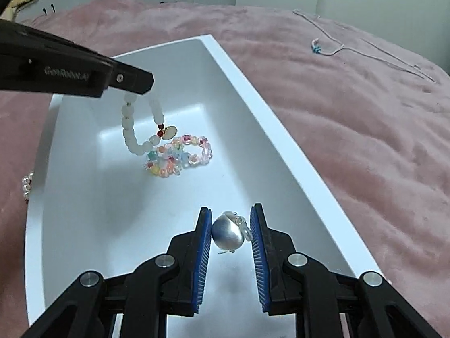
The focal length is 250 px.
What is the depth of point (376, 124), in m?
0.295
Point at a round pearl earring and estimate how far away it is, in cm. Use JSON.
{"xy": [228, 232], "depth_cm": 10.8}
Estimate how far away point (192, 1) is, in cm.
138.9
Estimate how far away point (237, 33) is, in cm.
45.7
